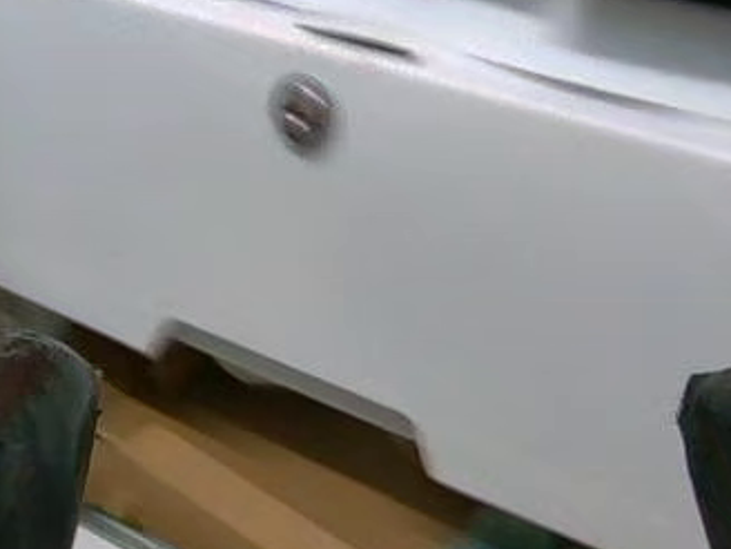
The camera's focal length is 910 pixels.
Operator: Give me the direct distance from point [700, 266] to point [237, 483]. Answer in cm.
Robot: 26.1 cm
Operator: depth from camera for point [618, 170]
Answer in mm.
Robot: 235 mm
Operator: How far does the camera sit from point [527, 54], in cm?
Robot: 25.1 cm
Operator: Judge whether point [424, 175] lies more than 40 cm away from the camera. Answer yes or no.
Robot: no
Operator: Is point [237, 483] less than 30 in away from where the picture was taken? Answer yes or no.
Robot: yes
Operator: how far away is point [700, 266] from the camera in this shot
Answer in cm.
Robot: 23.6 cm
